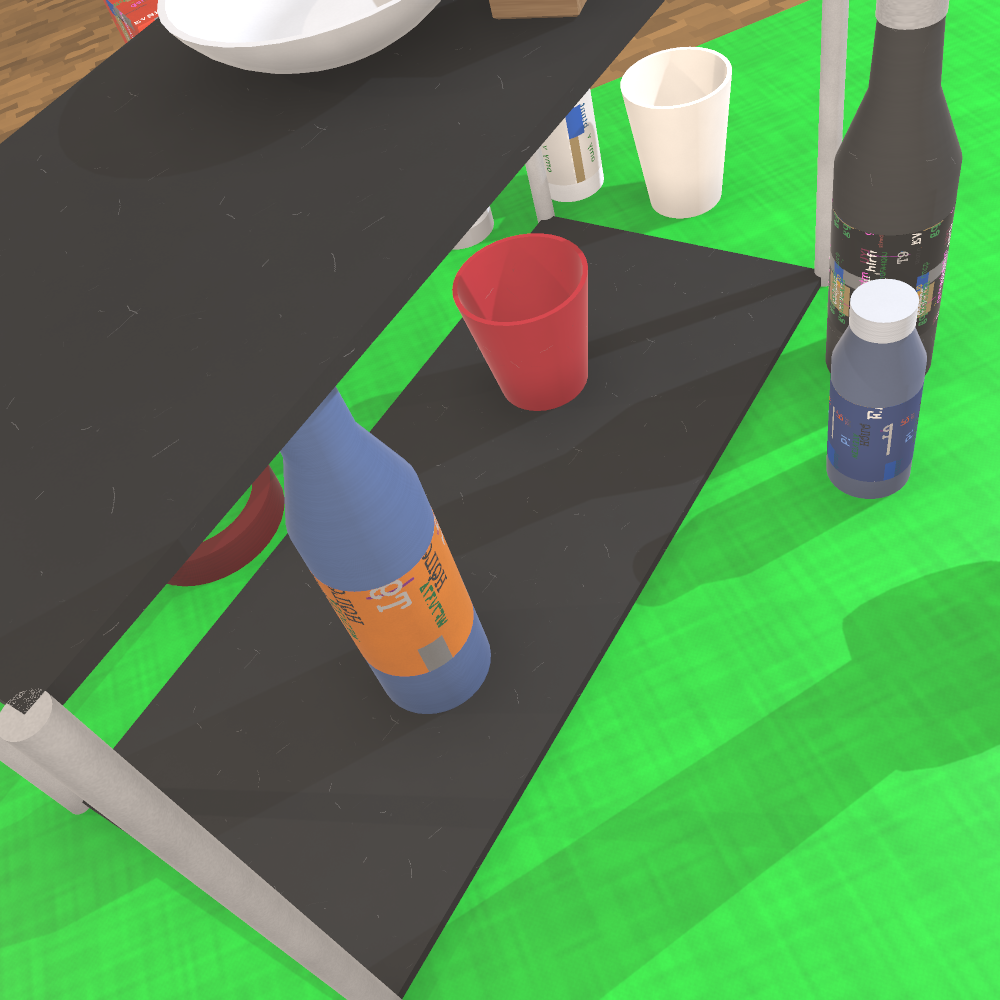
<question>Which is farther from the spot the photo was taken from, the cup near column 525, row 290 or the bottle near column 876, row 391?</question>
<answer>cup</answer>
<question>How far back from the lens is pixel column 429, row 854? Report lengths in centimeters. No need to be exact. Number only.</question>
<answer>48</answer>
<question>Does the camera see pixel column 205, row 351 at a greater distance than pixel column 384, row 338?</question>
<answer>no</answer>
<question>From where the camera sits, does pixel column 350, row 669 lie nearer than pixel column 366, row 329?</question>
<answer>no</answer>
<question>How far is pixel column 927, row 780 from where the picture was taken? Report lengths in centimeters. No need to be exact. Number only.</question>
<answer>46</answer>
